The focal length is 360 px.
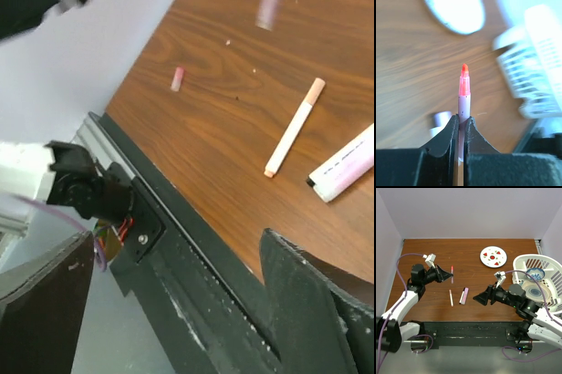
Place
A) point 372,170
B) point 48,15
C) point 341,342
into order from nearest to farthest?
point 341,342 → point 372,170 → point 48,15

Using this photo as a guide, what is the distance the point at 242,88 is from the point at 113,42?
0.34 metres

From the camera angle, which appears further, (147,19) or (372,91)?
(147,19)

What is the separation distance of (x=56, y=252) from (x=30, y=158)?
1.193 ft

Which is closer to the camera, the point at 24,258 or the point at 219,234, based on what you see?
the point at 219,234

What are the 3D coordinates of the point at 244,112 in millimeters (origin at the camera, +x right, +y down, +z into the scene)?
(75, -97, 475)

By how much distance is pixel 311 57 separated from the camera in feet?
1.42

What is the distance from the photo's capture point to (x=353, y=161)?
0.34 meters

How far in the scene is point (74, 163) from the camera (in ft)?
1.54

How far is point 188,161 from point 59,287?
419 mm

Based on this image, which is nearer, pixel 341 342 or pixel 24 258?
pixel 341 342

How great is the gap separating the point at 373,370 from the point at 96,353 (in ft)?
1.70

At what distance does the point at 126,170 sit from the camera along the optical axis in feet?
2.02

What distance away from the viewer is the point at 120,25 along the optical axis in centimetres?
69.6

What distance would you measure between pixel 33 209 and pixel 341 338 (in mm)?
817

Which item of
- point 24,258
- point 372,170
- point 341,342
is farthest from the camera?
point 24,258

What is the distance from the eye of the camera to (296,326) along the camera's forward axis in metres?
0.10

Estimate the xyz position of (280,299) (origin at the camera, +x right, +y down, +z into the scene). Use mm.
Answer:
(31, 38, 119)

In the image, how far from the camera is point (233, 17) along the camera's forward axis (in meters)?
0.56

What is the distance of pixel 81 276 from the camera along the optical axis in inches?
5.20

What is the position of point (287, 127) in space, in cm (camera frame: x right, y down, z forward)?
(11.4, -6.7, 41.2)

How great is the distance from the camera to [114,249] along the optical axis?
0.56 m

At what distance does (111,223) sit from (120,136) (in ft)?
0.62
